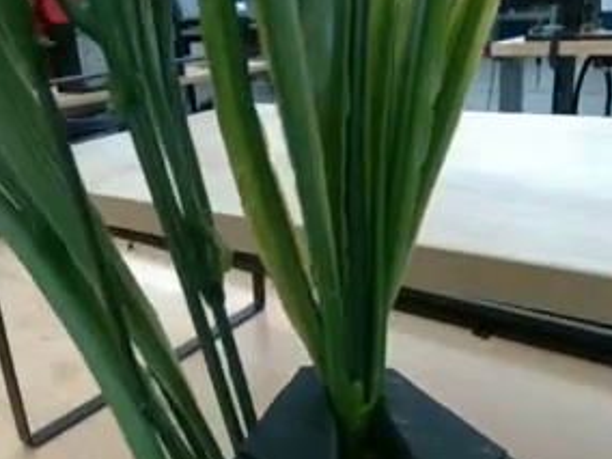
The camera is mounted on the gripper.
Q1. What's the camera depth reading for the spot at (546, 442)? Measure in cm.
A1. 32.3

Q2. How far apart are the spot at (149, 251) and the spot at (610, 20) in real space, point to point? Measure in cm.
A2. 220.8

Q3. Does the spot at (149, 251) sit beyond the 100 cm mark from the camera? Yes or no?
A3. No

